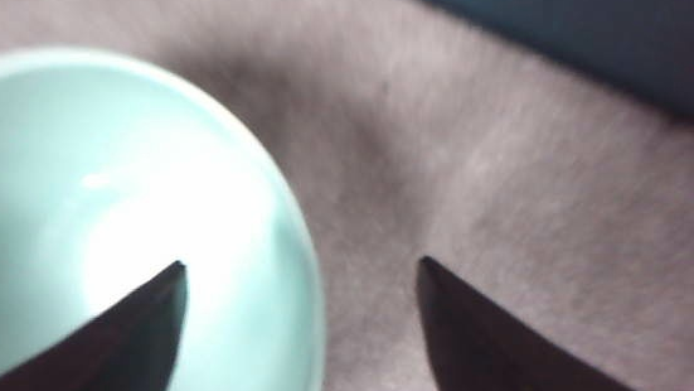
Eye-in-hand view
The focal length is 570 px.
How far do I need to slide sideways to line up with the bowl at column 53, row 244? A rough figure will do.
Around 3 inches to the left.

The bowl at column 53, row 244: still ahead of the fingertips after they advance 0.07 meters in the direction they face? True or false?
false

